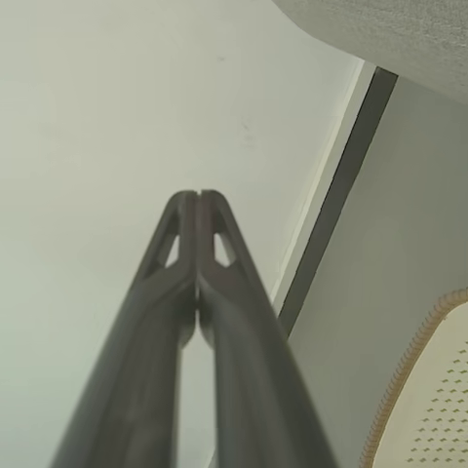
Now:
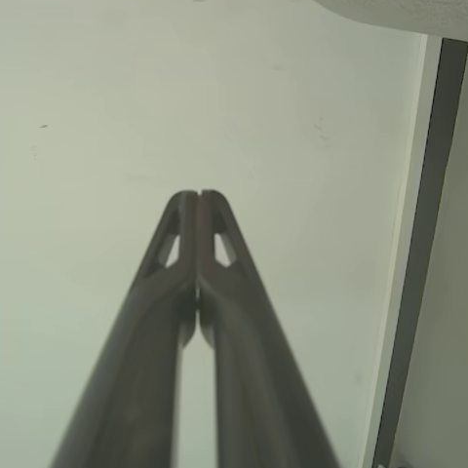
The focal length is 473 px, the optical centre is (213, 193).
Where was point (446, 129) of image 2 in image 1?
[358, 156]
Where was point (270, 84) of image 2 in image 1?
[211, 73]
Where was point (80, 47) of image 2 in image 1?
out of view
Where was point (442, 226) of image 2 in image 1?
[335, 244]
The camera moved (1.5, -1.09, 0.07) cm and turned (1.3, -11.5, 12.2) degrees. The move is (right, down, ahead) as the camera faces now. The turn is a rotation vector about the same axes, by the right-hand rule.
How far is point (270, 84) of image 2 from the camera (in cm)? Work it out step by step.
In image 1: (211, 73)
Lens distortion: small
Corrected for the turn = (211, 73) rotated by (-1.3, 11.5, -12.2) degrees = (281, 76)
Shift in x = 281 - 270 = 11 px
Pixels from centre = 281 - 213 = 68 px
Depth = (focal length * move right - pixels from centre * move ahead) / shift = (473 * 1.5 - 68 * 0.07) / 11 = (709.5 - 4.76) / 11 = 704.74 / 11 = 64.1 cm
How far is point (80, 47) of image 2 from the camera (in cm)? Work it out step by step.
In image 1: out of view, so can't triangulate
Estimated depth: about 60.3 cm
